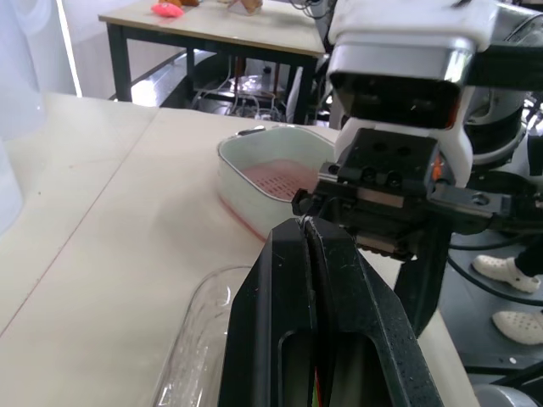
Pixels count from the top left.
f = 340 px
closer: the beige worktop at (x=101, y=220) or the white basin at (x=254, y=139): beige worktop
